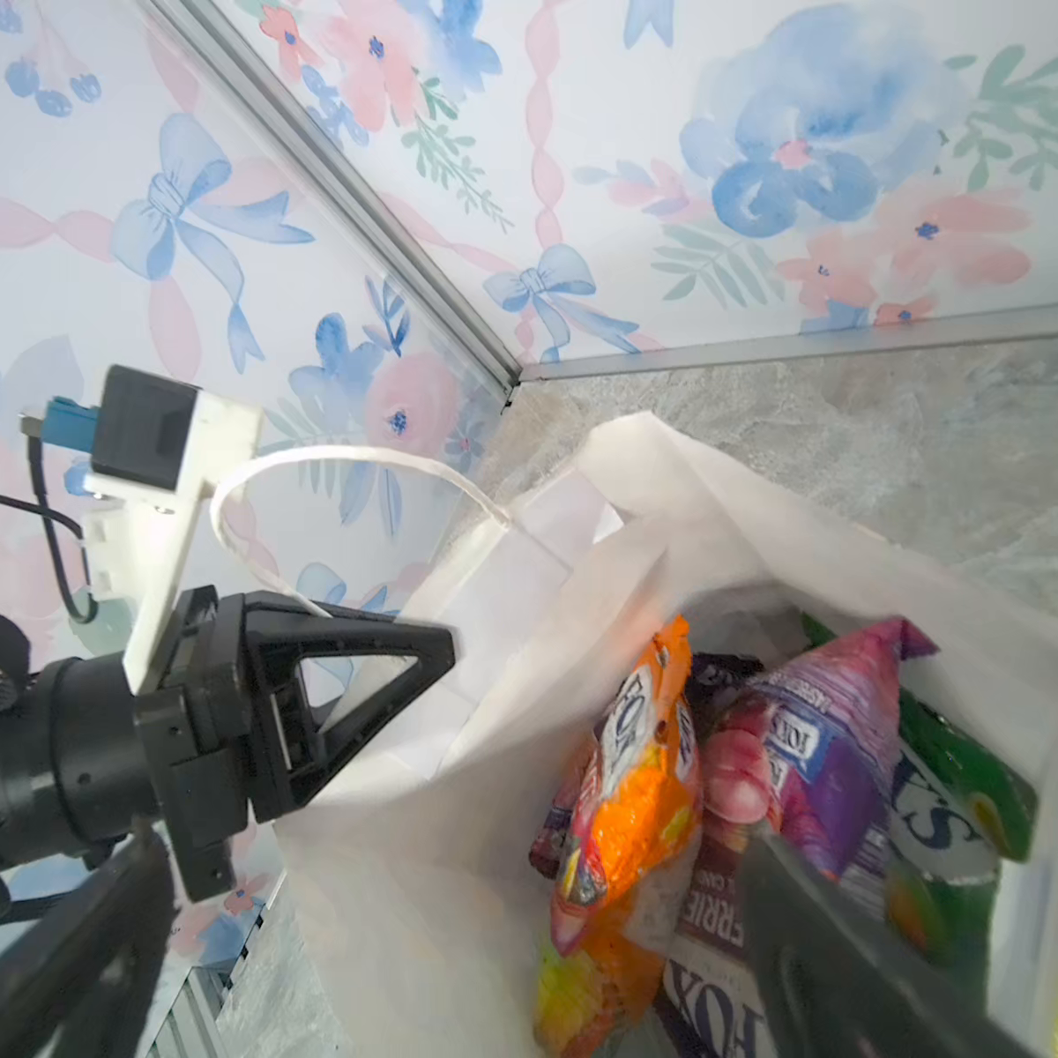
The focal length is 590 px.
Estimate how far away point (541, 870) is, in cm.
29.3
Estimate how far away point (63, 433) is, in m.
0.184
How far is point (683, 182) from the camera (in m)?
0.447
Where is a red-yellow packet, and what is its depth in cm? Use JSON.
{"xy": [635, 831], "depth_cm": 19.4}
